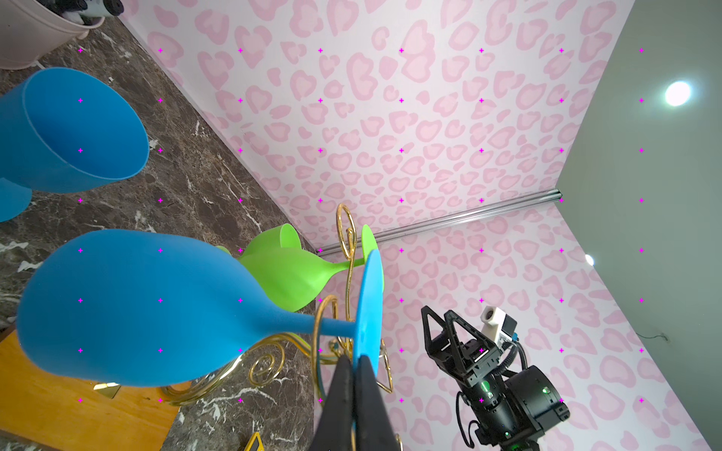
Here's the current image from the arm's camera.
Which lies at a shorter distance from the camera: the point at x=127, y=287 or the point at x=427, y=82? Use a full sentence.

Checking the point at x=127, y=287 against the point at x=427, y=82, the one with less depth is the point at x=127, y=287.

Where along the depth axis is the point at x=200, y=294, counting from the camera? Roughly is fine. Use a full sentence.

The distance from the camera to the point at x=200, y=294 comes out to 12 cm.

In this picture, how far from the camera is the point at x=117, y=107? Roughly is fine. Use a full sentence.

The point at x=117, y=107 lies at roughly 23 cm from the camera.

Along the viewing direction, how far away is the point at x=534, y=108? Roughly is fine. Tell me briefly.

The depth at the point at x=534, y=108 is 68 cm.

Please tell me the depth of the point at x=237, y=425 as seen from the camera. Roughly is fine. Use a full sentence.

The distance from the camera to the point at x=237, y=425 comes out to 48 cm.

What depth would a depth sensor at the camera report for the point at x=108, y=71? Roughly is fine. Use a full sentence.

Seen from the camera, the point at x=108, y=71 lies at a depth of 39 cm.

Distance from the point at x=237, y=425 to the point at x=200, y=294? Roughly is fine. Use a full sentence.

The segment joining the point at x=200, y=294 and the point at x=237, y=425 has a length of 50 cm.

